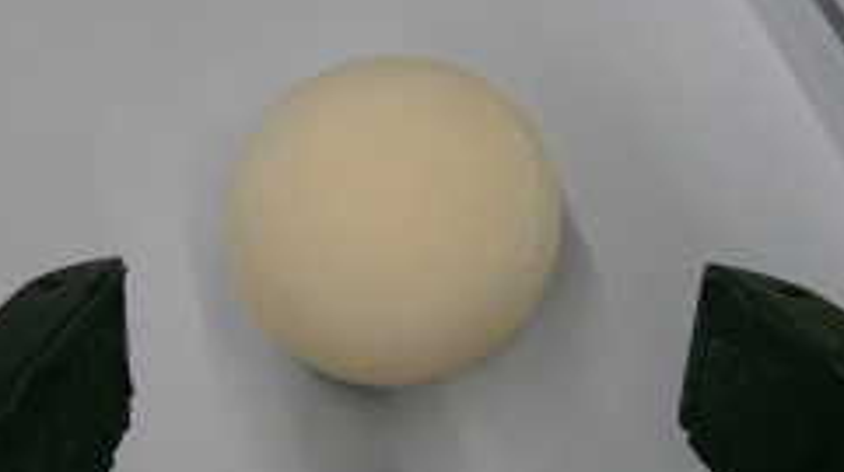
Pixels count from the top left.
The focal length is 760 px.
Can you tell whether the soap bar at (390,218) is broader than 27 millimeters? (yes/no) Yes
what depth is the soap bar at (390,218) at 0.139 meters
